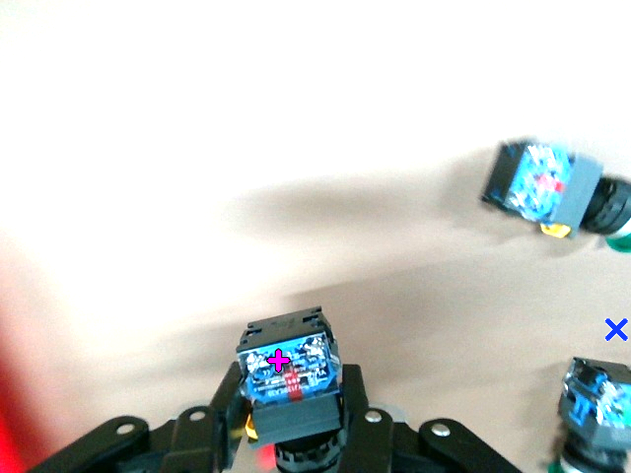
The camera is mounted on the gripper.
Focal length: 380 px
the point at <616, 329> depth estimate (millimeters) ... 224
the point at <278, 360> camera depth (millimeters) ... 136
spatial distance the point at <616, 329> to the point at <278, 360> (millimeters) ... 210
